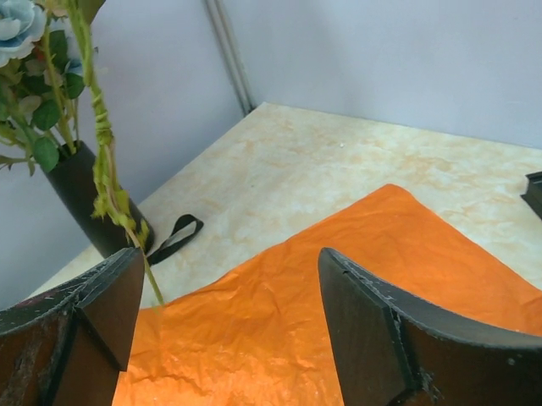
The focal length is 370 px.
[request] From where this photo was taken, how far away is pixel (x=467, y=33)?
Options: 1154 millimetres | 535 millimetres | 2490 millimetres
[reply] 535 millimetres
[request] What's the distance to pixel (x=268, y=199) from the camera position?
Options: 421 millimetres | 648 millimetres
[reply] 648 millimetres
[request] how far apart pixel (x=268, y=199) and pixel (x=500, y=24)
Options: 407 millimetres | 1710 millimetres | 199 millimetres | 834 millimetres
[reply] 407 millimetres
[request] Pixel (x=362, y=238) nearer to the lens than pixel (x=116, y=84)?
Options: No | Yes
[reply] Yes
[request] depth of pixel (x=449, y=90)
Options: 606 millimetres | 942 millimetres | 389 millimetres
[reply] 606 millimetres
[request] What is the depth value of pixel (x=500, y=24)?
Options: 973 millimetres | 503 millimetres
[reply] 503 millimetres
